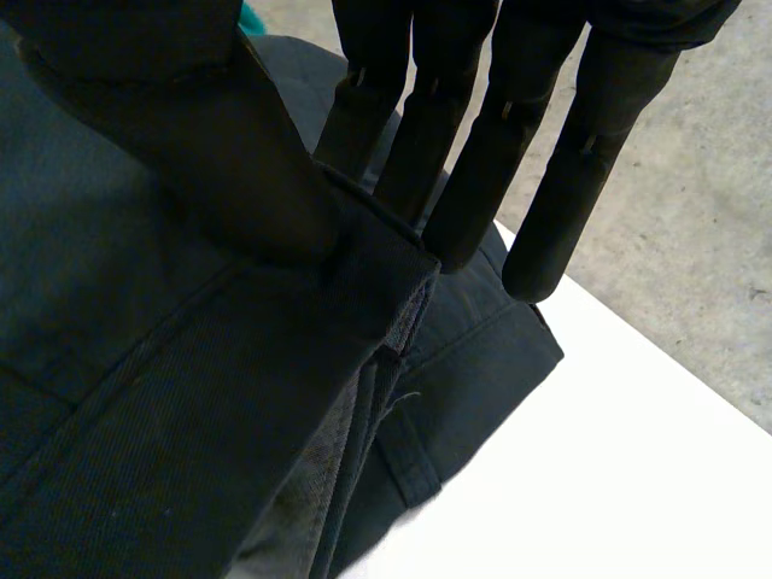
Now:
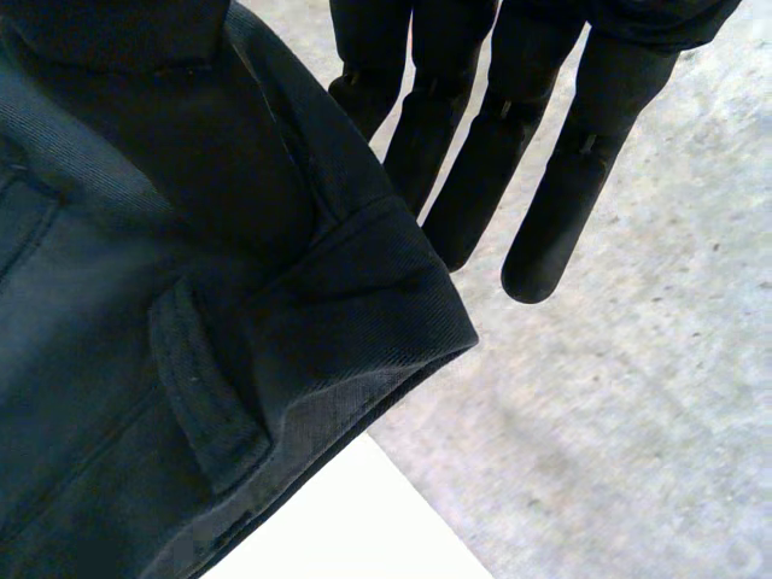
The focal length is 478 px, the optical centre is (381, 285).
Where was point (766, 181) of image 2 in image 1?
out of view
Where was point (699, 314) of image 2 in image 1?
out of view
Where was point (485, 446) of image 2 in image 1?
[691, 240]
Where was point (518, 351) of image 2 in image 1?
[735, 116]
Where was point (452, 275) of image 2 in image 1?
hidden
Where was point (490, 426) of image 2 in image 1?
[697, 215]
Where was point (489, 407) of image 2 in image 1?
[695, 192]
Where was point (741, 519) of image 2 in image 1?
out of view
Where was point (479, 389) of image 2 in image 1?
[681, 173]
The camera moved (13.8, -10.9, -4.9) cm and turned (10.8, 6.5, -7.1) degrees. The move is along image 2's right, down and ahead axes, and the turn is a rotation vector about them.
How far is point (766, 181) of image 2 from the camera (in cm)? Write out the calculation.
Match in image 1: out of view, so can't triangulate
Estimated depth ≈ 46.2 cm
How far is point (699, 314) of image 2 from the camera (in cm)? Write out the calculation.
Match in image 1: out of view, so can't triangulate
Estimated depth ≈ 48.7 cm
